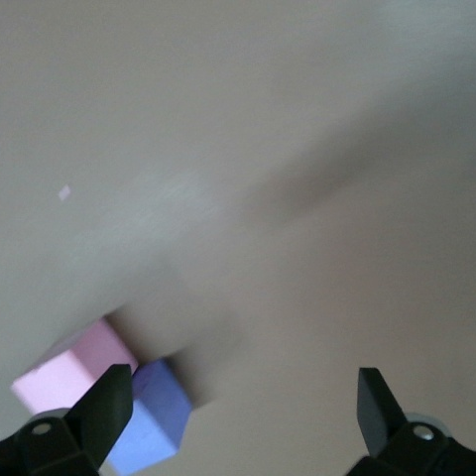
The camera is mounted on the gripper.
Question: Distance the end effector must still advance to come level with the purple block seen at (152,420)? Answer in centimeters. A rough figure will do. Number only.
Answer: 14

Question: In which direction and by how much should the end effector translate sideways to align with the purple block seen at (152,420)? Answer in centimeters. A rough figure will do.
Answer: left 9

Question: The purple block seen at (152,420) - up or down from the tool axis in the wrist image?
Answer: down

